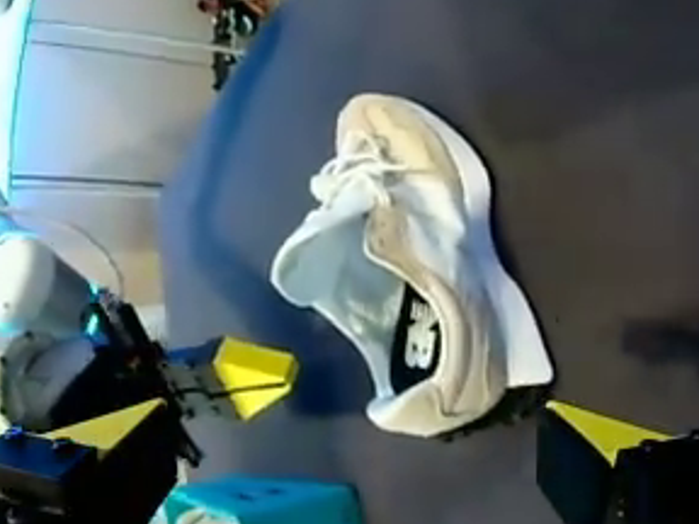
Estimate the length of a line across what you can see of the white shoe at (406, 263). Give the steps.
Physical size ≈ 14.0 cm
Opposite edges: (318, 311), (489, 219)
Apparent size = sqrt((489 - 318)^2 + (311 - 219)^2) = 194 px
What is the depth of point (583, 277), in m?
0.314
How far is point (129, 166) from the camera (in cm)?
231.3
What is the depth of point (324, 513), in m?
0.475
